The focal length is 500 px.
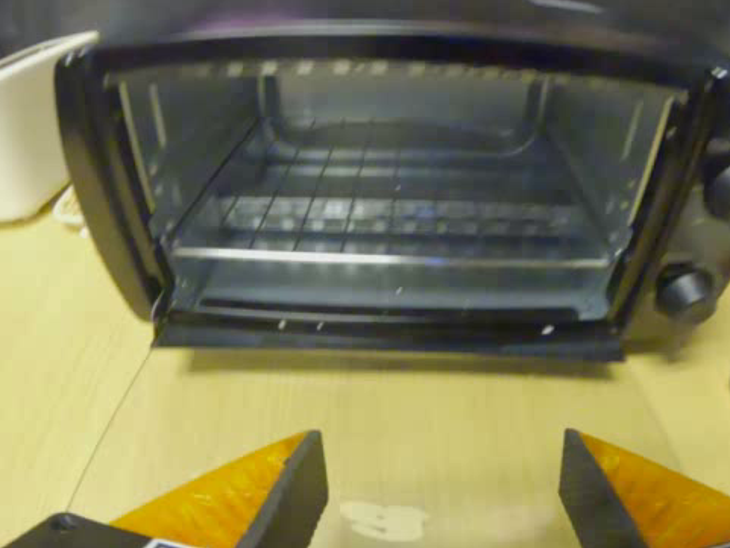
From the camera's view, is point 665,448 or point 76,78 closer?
point 76,78

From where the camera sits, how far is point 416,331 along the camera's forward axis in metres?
0.260

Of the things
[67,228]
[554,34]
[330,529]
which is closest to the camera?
[554,34]

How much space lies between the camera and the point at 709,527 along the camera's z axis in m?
0.072

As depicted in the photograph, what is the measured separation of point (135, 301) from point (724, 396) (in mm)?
349

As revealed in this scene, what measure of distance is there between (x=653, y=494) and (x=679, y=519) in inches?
0.53

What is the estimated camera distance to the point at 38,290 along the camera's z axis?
1.090 feet

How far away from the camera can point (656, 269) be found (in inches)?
8.57

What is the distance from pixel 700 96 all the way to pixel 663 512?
17.8 cm

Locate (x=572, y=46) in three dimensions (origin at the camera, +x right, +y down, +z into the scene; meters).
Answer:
(0.073, -0.096, 0.153)

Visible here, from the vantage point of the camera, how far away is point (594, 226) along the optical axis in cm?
26.3

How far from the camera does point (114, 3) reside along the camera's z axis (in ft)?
1.855

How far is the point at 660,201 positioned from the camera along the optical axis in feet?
0.642

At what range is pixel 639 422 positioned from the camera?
0.229 meters

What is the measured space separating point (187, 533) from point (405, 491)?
0.146m

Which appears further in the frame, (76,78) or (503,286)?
(503,286)

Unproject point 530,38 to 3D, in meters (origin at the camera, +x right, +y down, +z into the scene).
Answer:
(0.056, -0.098, 0.153)

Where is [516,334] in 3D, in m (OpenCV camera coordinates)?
(0.080, 0.038, 0.254)

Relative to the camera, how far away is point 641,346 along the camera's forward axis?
0.892 ft

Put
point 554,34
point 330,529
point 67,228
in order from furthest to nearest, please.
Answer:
point 67,228, point 330,529, point 554,34

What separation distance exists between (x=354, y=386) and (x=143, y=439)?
12.4cm

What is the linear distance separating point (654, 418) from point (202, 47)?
297 millimetres
